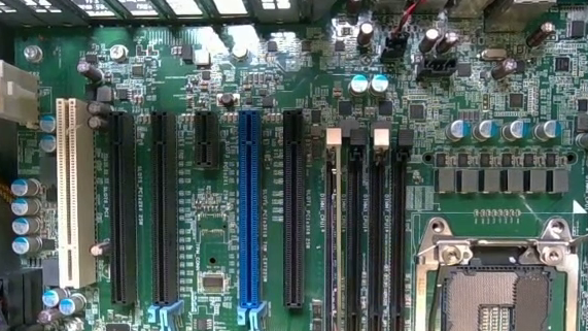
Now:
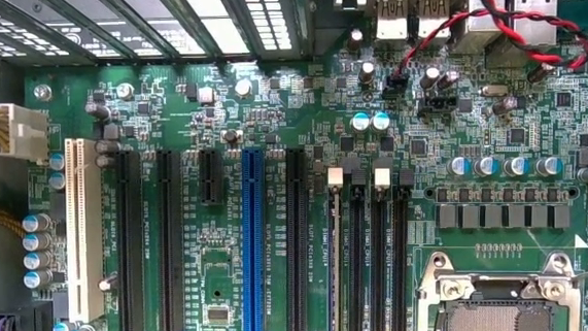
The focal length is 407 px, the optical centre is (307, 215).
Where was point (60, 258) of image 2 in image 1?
[50, 224]
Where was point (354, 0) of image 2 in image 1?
out of view
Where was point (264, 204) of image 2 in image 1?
[261, 168]
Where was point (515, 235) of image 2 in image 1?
[513, 200]
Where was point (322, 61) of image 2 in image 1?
[320, 24]
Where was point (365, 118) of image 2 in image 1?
[363, 80]
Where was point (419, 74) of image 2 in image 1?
[418, 38]
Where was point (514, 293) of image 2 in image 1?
[512, 259]
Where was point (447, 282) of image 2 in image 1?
[446, 247]
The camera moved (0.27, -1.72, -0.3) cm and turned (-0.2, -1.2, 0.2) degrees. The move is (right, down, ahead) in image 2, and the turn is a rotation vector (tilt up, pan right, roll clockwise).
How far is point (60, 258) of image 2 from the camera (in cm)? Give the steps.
In image 1: (50, 224)
Lens distortion: small
Corrected for the turn = (50, 224) rotated by (0.2, 1.2, -0.2) degrees = (62, 223)
Shift in y = 223 - 258 = -35 px
Pixels from centre = 223 - 215 = 8 px
Depth = (focal length * move down - pixels from centre * move ahead) / shift = (407 * (-1.72) - 8 * (-0.3)) / (-35) = (-700.04 - (-2.4)) / (-35) = -697.64 / (-35) = 19.9 cm
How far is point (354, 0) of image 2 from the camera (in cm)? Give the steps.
In image 1: out of view, so can't triangulate
Depth by eye ~ 16.5 cm
